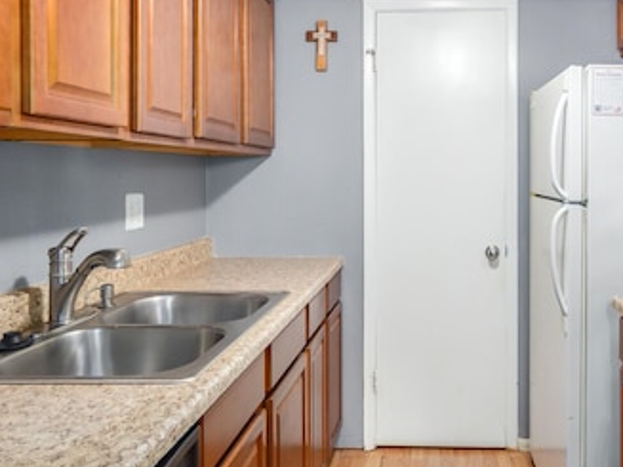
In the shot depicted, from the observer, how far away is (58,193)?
1875 mm

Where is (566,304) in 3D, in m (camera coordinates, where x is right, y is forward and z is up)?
(0.83, 1.92, -0.23)

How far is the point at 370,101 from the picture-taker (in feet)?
9.36

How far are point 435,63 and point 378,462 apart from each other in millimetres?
1839

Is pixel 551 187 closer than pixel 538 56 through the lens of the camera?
Yes

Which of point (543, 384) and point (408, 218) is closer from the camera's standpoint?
point (543, 384)

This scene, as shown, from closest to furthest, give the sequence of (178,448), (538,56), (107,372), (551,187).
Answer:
(178,448)
(107,372)
(551,187)
(538,56)

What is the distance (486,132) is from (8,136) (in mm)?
1966

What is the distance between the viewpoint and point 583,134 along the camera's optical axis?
1.84 metres

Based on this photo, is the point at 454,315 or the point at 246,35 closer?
the point at 246,35

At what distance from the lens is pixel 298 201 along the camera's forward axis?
2.98 m

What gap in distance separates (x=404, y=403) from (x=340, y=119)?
1.38 m

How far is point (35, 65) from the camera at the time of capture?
1159mm

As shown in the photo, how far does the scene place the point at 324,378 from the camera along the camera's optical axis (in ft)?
8.25

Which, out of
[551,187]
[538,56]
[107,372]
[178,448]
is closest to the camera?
[178,448]

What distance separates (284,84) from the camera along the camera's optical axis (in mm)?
2938

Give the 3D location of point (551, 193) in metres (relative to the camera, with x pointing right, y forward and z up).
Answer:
(0.87, 2.11, 0.14)

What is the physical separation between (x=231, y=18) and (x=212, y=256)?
1169 millimetres

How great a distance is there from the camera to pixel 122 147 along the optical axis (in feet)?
6.86

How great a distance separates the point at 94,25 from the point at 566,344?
1.62 m

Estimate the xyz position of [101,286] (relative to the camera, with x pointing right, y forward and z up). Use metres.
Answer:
(-0.58, 1.91, -0.14)

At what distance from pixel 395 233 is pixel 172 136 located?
1.38 metres

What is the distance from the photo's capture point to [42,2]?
1.17 meters
